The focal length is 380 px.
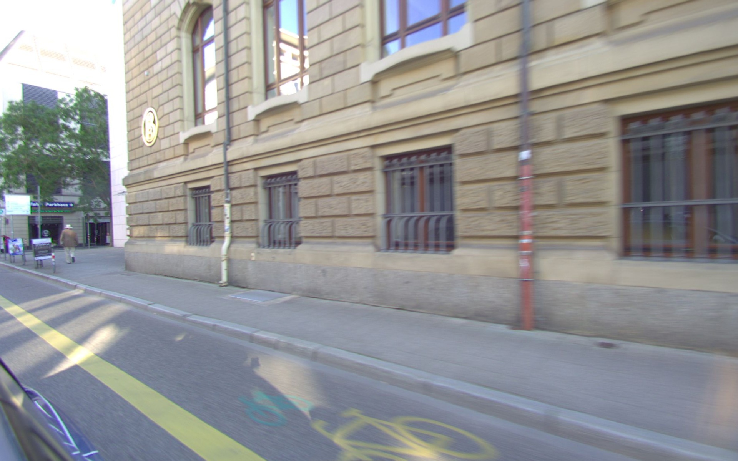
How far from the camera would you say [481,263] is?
17.4 ft

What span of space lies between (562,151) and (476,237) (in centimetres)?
153

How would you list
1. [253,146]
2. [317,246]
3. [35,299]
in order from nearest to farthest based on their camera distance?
1. [317,246]
2. [253,146]
3. [35,299]

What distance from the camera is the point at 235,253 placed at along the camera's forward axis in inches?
367

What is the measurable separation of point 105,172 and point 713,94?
131 ft

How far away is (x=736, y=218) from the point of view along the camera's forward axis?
3779mm

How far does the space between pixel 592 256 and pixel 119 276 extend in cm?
1298

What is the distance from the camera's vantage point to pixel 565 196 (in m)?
4.72

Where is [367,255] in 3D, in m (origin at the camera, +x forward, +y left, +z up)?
(6.62, -0.08, -0.44)

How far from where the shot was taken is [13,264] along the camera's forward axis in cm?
1881

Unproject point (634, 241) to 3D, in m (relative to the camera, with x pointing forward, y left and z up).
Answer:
(4.55, -3.22, -0.14)

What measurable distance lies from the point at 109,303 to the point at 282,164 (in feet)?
16.2

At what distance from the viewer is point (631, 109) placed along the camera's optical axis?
172 inches

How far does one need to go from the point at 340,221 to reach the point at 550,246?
3626mm

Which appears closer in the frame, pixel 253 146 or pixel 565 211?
pixel 565 211

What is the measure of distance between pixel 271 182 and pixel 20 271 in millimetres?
15445

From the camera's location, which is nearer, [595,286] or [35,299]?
[595,286]

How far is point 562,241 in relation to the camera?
15.6ft

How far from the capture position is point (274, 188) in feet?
30.1

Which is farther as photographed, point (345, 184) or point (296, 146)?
point (296, 146)

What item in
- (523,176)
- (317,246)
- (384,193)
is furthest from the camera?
(317,246)

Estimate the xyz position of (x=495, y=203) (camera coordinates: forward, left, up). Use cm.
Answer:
(530, -183, 35)

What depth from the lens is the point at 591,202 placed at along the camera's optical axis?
4564mm
